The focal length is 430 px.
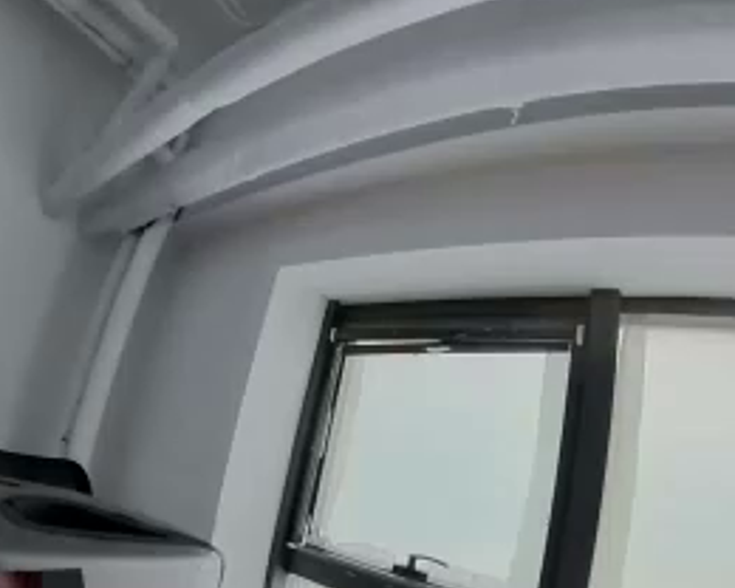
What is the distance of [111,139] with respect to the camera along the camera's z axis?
1.393 metres

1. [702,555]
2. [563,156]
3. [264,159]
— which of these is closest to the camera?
[702,555]

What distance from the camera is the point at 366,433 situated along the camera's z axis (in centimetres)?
135.6

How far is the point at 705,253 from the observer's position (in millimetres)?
802

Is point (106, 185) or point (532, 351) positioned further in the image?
point (106, 185)

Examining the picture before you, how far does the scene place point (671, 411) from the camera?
90.2 cm

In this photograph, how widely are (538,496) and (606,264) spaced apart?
2.063 feet

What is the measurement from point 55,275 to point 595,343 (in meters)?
2.140

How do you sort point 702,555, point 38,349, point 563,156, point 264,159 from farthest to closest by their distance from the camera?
point 38,349 → point 264,159 → point 563,156 → point 702,555

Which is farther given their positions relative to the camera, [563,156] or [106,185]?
[106,185]

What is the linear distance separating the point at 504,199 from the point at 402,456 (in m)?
0.809

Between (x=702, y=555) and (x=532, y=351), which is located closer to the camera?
(x=702, y=555)

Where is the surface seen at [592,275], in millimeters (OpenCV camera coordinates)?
(578, -67, 1031)

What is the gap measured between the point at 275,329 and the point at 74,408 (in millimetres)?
849

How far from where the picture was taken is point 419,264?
1.202 meters

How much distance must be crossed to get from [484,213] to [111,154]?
4.137 ft

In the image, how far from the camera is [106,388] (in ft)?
4.776

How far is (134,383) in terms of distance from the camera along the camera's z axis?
5.370ft

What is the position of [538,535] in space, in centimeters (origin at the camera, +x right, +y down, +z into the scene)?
(44.7, 61.5, 92.3)

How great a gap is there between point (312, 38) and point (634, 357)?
1101mm

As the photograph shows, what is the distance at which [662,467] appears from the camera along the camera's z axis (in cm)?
84.5

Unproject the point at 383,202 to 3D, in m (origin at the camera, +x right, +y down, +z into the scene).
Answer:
(0.045, -0.278, 1.305)

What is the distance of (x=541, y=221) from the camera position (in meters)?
0.980
